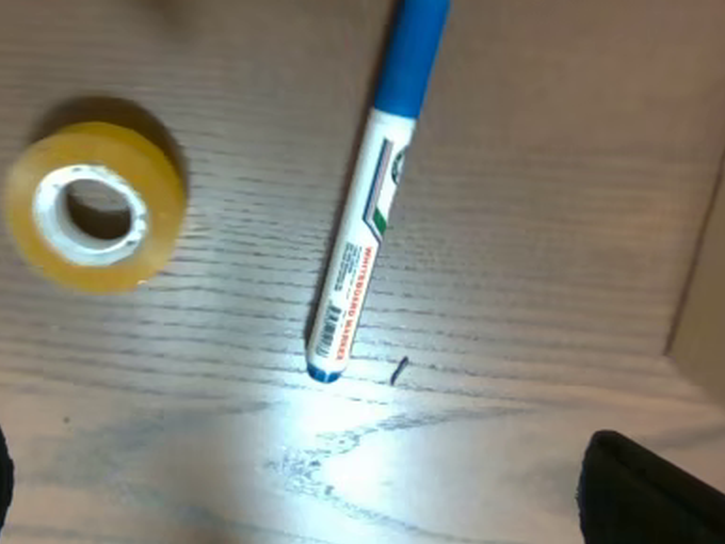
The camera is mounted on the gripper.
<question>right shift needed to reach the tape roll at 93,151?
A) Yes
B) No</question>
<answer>B</answer>
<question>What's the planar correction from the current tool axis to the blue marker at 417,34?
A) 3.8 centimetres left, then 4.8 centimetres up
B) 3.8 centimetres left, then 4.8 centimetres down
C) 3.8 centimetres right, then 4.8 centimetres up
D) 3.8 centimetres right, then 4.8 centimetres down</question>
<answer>C</answer>
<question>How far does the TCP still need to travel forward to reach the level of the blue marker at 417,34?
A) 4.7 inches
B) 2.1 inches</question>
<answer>A</answer>
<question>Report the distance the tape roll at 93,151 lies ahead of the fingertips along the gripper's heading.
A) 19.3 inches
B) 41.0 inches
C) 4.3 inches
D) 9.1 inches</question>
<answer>C</answer>
